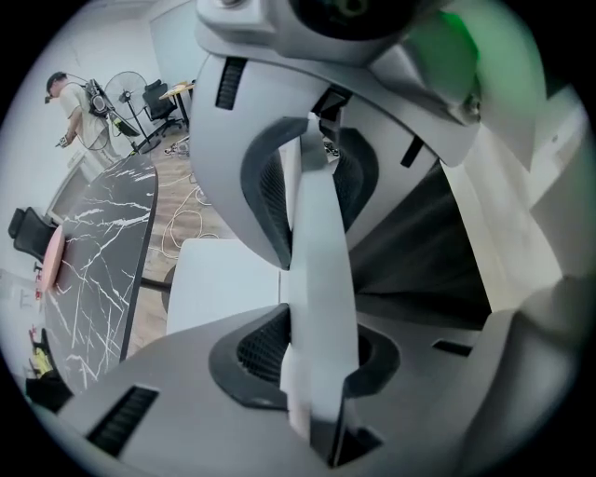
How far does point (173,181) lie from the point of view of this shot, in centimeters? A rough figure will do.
112 cm

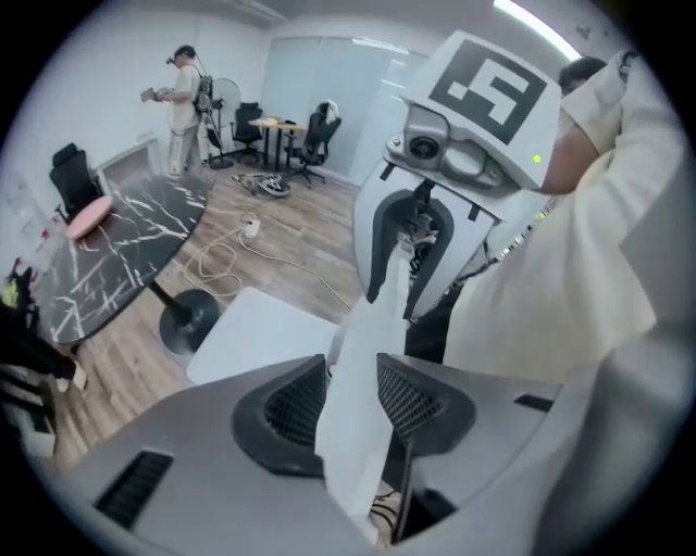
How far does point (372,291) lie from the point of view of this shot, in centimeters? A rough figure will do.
13 cm

